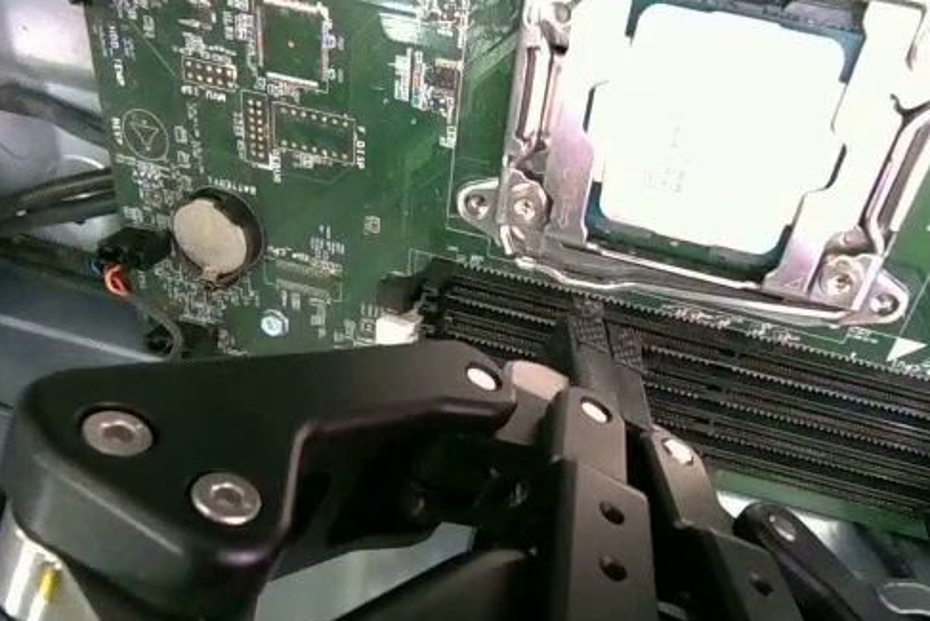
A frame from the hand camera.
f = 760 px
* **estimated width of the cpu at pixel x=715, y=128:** 4.8 cm.
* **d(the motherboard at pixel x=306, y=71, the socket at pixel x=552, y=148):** 5.9 cm.
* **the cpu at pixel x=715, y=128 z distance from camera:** 14.7 cm.
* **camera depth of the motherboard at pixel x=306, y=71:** 16.6 cm.
